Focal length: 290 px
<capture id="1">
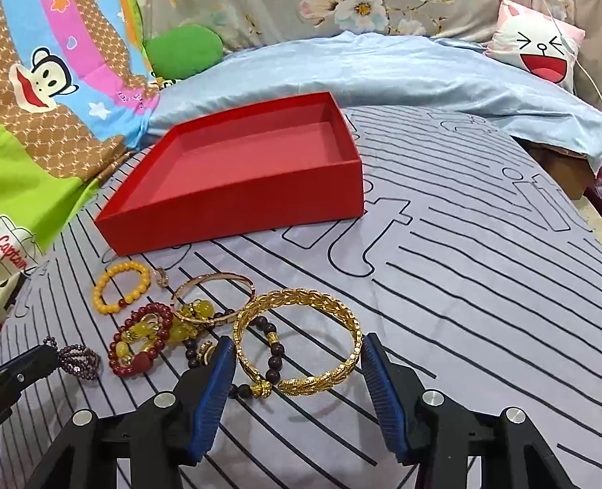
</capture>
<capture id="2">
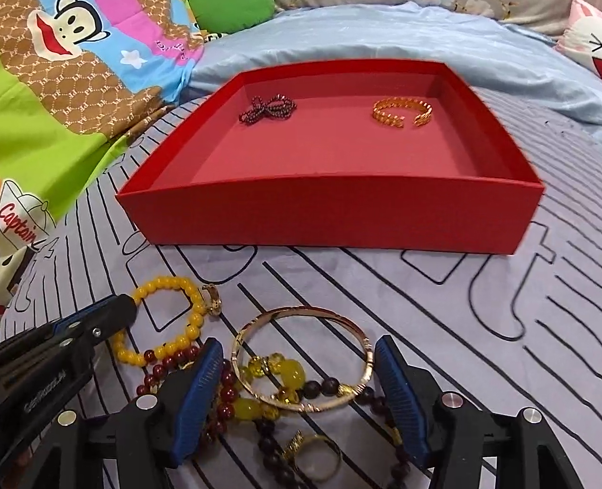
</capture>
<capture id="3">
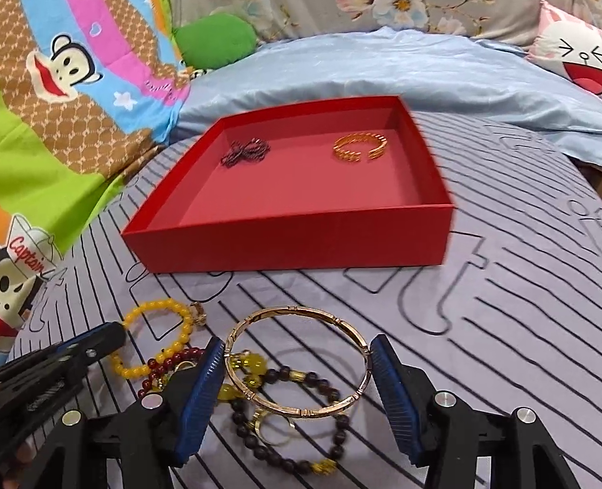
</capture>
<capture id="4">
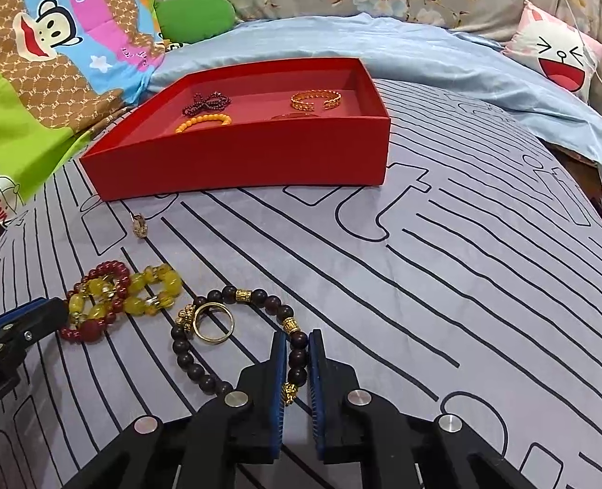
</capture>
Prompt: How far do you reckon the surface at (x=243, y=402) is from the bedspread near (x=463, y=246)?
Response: 14.7 cm

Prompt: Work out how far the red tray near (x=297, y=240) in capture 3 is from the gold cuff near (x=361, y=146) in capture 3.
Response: 19.4 cm

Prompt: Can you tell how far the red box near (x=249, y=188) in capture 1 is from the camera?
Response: 20.8 cm

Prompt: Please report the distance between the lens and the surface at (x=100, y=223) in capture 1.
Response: 22.5 cm

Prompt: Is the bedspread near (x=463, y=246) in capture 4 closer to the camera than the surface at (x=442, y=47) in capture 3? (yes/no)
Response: yes

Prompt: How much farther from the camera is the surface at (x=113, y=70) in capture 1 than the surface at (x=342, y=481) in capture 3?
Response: 49.2 cm

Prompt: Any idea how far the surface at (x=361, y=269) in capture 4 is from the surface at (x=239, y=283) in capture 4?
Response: 6.5 cm

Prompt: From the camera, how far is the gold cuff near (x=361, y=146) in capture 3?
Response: 32.6 cm

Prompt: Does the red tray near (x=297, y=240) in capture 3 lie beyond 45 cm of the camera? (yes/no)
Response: no

